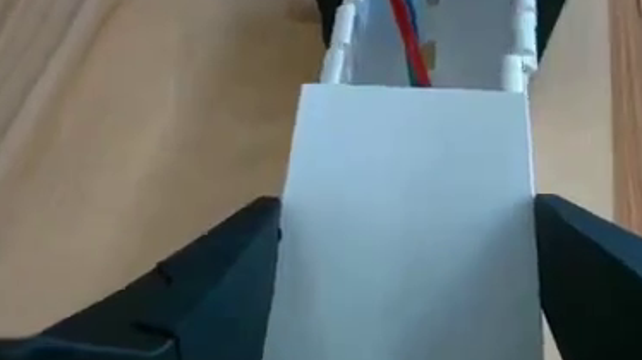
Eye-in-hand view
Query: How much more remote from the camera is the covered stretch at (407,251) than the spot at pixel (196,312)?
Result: ~0.032 m
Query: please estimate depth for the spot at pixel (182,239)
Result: ~0.160 m
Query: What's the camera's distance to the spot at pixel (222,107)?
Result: ~0.175 m
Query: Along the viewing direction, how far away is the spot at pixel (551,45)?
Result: ~0.167 m
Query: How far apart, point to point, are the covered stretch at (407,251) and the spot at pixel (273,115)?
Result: ~0.087 m
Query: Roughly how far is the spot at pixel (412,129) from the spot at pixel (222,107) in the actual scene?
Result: ~0.085 m
